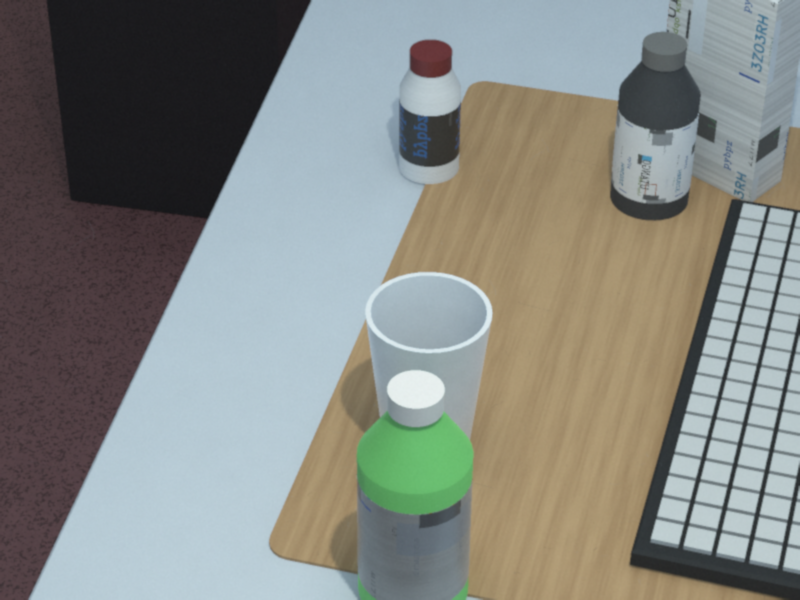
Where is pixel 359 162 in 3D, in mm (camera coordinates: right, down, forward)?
(-30, -101, 1477)

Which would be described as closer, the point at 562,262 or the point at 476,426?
the point at 476,426

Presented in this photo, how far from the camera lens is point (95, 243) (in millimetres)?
2554

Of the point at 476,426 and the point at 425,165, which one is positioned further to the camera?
the point at 425,165

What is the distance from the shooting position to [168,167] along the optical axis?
100.44 inches

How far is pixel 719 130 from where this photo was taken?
55.94 inches

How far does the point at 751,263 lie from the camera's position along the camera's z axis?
4.443 ft

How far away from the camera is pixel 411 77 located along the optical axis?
1.411 metres

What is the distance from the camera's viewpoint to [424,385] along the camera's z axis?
1055 millimetres

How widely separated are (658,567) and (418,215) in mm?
369

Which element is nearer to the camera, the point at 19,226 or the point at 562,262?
the point at 562,262

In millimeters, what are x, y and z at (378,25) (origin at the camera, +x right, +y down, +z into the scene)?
(-17, -222, 1625)

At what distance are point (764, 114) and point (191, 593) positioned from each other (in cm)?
53.2

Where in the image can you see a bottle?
(414, 497)

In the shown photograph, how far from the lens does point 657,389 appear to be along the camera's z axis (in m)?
1.280

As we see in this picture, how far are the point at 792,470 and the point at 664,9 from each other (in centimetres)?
56.2

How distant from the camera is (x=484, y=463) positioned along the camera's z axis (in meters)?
1.227
